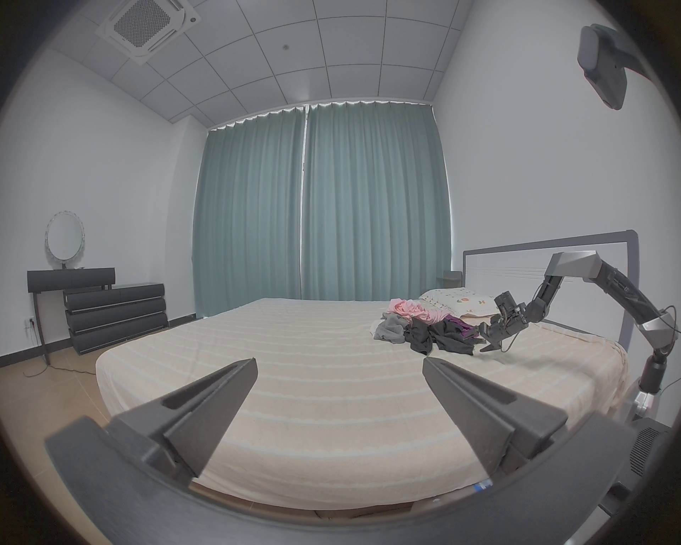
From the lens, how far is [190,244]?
2106 millimetres

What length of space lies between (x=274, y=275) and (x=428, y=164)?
2228 mm

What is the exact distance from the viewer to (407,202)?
1900mm

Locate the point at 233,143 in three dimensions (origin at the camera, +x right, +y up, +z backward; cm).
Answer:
(-151.2, 182.0, -204.6)

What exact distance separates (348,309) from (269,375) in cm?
90.6

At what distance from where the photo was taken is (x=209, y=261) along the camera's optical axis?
2.138 meters

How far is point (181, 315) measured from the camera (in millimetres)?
1954

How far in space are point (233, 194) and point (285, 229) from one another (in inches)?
35.96

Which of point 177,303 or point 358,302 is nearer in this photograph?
point 358,302

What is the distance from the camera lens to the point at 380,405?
0.364m

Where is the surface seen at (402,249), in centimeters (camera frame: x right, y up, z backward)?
(67.5, 25.1, -192.8)

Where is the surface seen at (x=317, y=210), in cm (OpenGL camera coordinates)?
(-24.9, 68.6, -197.7)

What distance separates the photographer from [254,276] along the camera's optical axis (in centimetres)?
207.7

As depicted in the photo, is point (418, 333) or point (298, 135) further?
point (298, 135)

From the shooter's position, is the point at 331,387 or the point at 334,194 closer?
the point at 331,387

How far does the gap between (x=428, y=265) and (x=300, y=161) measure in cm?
192.4

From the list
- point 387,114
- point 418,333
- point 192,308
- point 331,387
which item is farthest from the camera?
point 192,308

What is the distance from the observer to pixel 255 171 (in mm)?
2025

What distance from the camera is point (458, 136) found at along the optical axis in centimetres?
140.0

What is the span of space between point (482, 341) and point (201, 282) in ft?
9.651

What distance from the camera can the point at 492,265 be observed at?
1.151 m

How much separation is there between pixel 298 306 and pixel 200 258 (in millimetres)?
1789

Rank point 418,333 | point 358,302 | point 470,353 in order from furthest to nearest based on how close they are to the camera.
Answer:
point 358,302 > point 418,333 > point 470,353
